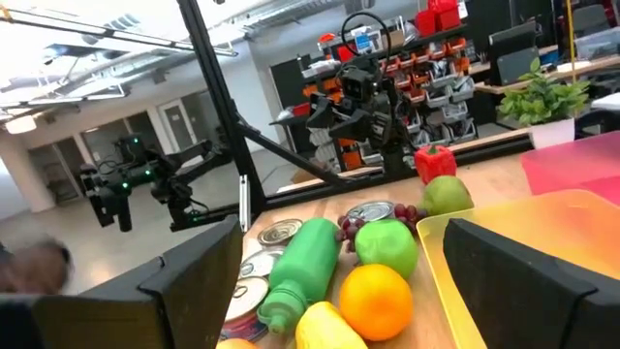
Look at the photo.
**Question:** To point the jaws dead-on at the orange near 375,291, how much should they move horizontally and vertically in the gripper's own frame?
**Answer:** 5 cm to the right; 16 cm down

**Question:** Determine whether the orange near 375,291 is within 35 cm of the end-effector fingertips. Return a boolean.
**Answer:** True

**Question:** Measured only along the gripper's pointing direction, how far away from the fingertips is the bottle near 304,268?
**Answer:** 22 cm

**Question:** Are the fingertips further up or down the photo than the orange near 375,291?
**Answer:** Up

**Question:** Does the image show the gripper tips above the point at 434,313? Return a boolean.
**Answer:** True

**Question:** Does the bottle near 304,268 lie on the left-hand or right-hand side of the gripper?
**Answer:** Left

